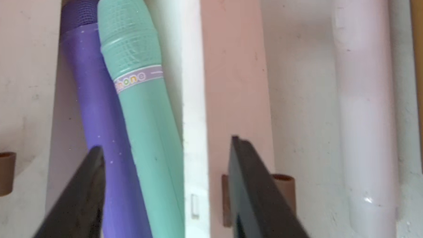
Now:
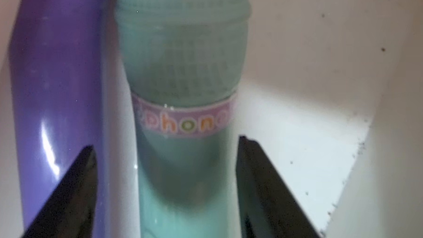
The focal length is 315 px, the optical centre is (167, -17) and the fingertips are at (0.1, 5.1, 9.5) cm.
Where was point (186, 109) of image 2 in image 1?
[123, 75]
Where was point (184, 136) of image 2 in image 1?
[126, 87]
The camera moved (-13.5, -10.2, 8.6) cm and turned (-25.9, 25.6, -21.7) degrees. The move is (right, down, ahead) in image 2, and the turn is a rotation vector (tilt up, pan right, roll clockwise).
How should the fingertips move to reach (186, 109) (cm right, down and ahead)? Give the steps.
In image 1: (123, 75)
Lens distortion: small
Corrected for the turn = (123, 75) rotated by (25.9, -25.6, 21.7) degrees = (-48, -124)
Parallax in x = -48 - 186 = -234 px
Pixels from centre = -48 - 167 = -215 px
Depth = (focal length * move right - pixels from centre * move ahead) / parallax = (315 * (-13.5) - (-215) * 8.6) / (-234) = (-4252.5 - (-1849)) / (-234) = -2403.5 / (-234) = 10.3 cm
Right of the camera ≈ 0.6 cm
Down from the camera ≈ 3.9 cm
From the fingertips = (right, down, depth) - fingertips = (0.6, 3.9, 10.3) - (0.1, 5.1, 9.5) = (0.5, -1.2, 0.8) cm
Would the fingertips close on that exact spot? maybe
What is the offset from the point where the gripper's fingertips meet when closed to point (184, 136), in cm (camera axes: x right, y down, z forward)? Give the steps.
In image 1: (126, 87)
Lens distortion: small
Corrected for the turn = (126, 87) rotated by (25.9, -25.6, 21.7) degrees = (-47, -109)
Parallax in y = -109 - 136 = -245 px
Pixels from centre = -109 - (-17) = -92 px
Depth = (focal length * move down - pixels from centre * move ahead) / parallax = (315 * (-10.2) - (-92) * 8.6) / (-245) = (-3213 - (-791.2)) / (-245) = -2421.8 / (-245) = 9.9 cm
Right of the camera ≈ 0.5 cm
Down from the camera ≈ 4.5 cm
From the fingertips = (right, down, depth) - fingertips = (0.5, 4.5, 9.9) - (0.1, 5.1, 9.5) = (0.4, -0.6, 0.4) cm
Would the fingertips close on that exact spot? maybe
